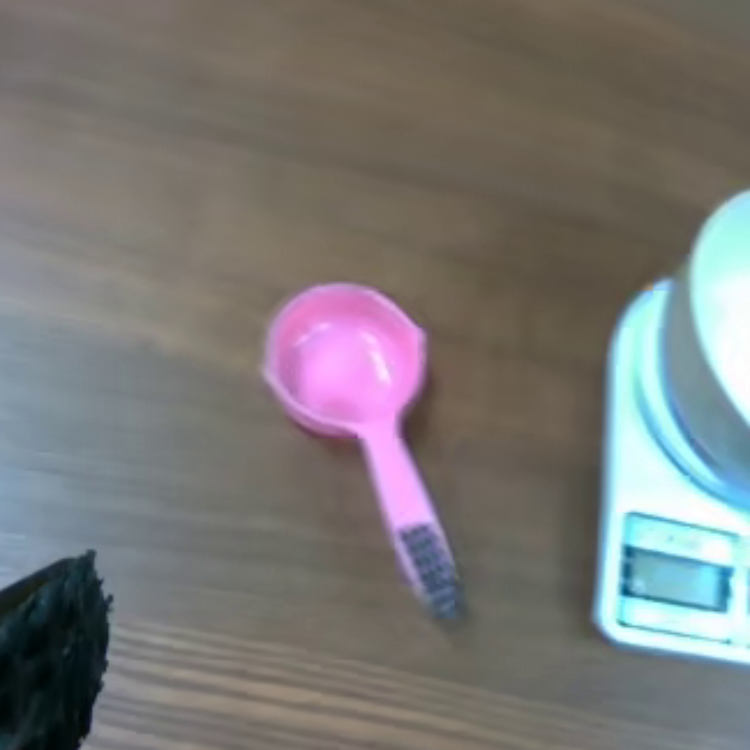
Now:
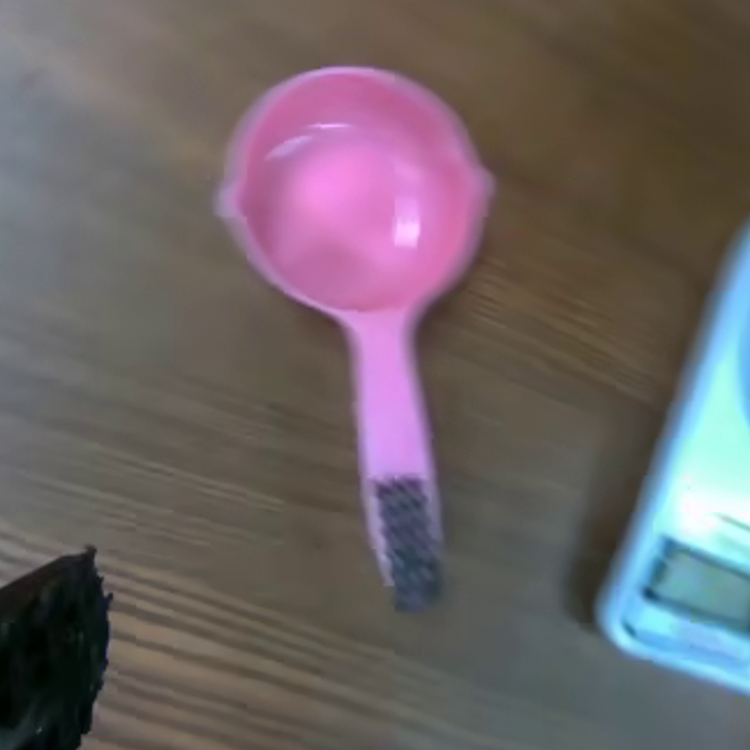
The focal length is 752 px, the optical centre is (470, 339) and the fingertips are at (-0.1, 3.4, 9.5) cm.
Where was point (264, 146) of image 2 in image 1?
[286, 338]
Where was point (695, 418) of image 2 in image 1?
[617, 455]
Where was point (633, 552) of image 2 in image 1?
[604, 562]
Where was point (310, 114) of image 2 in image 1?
[311, 316]
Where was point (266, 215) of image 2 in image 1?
[294, 380]
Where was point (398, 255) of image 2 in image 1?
[380, 390]
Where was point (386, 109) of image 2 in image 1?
[355, 305]
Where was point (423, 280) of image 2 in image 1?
[399, 397]
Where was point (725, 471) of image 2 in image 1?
[653, 487]
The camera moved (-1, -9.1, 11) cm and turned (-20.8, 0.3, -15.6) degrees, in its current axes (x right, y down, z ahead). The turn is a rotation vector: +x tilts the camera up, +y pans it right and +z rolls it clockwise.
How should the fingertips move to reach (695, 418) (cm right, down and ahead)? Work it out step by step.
Same point in image 1: (617, 455)
Lens distortion: small
Without the rotation = (617, 455) rotated by (20.8, -0.3, 15.6) degrees = (614, 217)
Shift in y = 217 - 418 = -201 px
Pixels from centre = 217 - 339 = -122 px
Depth = (focal length * move down - pixels from centre * move ahead) / shift = (752 * (-9.1) - (-122) * 11) / (-201) = (-6843.2 - (-1342)) / (-201) = -5501.2 / (-201) = 27.4 cm
Right of the camera = (x - centre x) * depth / focal length = (695 - 470) * 27.4 / 752 = 8.2 cm
Down from the camera = (y - centre y) * depth / focal length = (418 - 339) * 27.4 / 752 = 2.9 cm
From the fingertips = (right, down, depth) - fingertips = (8.2, 2.9, 27.4) - (-0.1, 3.4, 9.5) = (8.3, -0.5, 17.9) cm
Would closing now pinch that exact spot? no
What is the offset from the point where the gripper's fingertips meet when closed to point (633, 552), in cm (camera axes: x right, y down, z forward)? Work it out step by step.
Same point in image 1: (604, 562)
Lens distortion: small
Without the rotation = (604, 562) rotated by (20.8, -0.3, 15.6) degrees = (568, 312)
Shift in y = 312 - 552 = -240 px
Pixels from centre = 312 - 339 = -27 px
Depth = (focal length * move down - pixels from centre * move ahead) / shift = (752 * (-9.1) - (-27) * 11) / (-240) = (-6843.2 - (-297)) / (-240) = -6546.2 / (-240) = 27.3 cm
Right of the camera = (x - centre x) * depth / focal length = (633 - 470) * 27.3 / 752 = 5.9 cm
Down from the camera = (y - centre y) * depth / focal length = (552 - 339) * 27.3 / 752 = 7.7 cm
From the fingertips = (right, down, depth) - fingertips = (5.9, 7.7, 27.3) - (-0.1, 3.4, 9.5) = (6.0, 4.3, 17.8) cm
Would closing now pinch that exact spot? no
